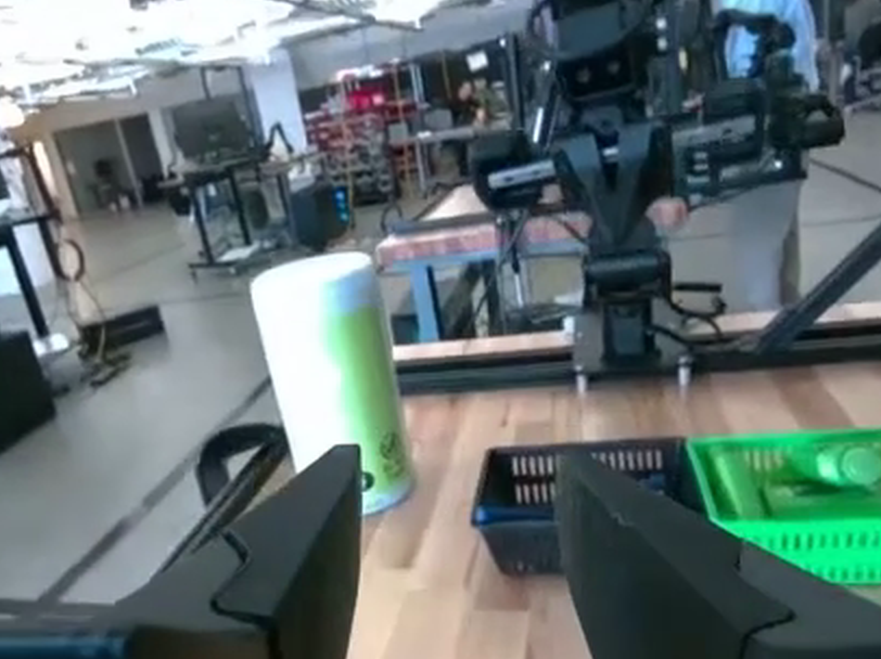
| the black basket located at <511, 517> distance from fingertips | 0.40 m. |
